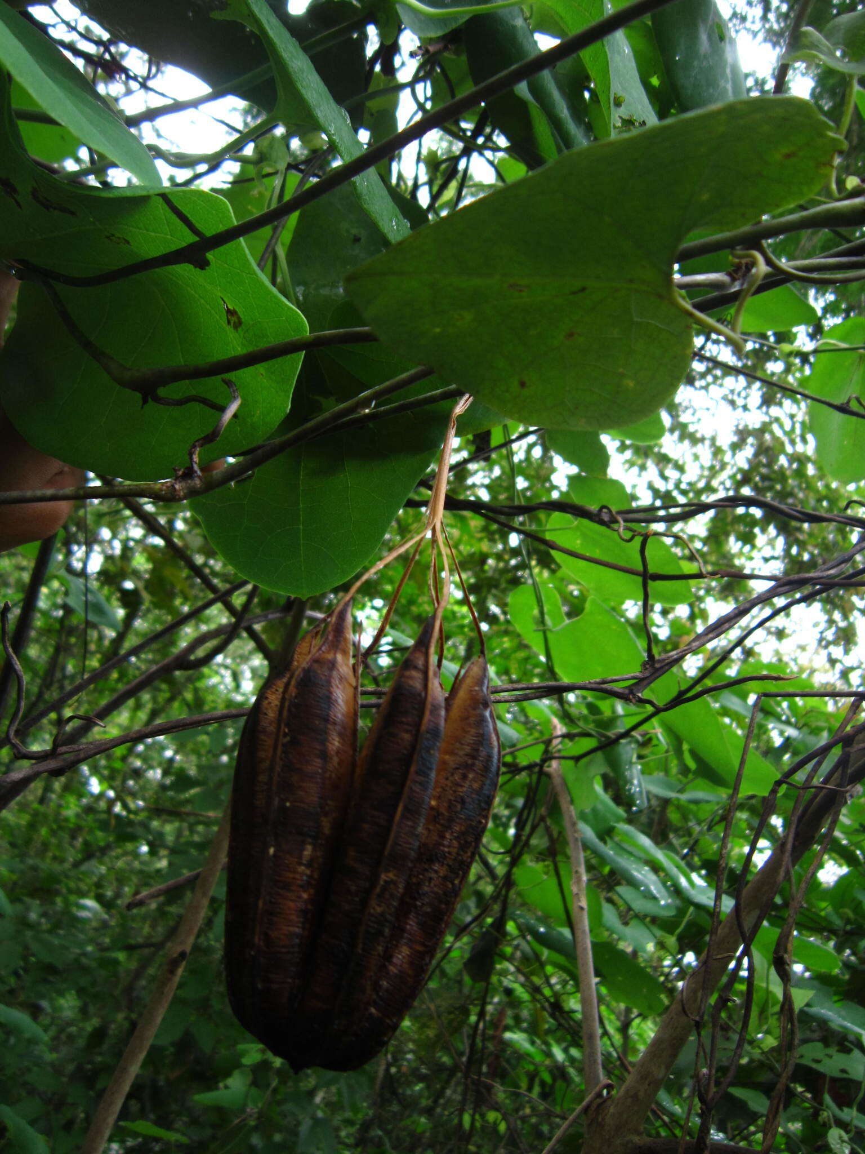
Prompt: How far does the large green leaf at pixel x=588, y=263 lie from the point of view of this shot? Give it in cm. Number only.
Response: 20.7

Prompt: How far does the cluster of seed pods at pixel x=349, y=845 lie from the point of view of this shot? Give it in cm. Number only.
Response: 22.2

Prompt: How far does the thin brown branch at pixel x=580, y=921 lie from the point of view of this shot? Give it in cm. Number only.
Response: 46.3

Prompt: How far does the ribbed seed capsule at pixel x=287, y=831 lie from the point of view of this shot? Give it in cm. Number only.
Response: 22.3

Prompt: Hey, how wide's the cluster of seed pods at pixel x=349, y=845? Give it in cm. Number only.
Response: 4.9

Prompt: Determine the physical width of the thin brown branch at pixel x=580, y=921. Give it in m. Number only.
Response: 0.006

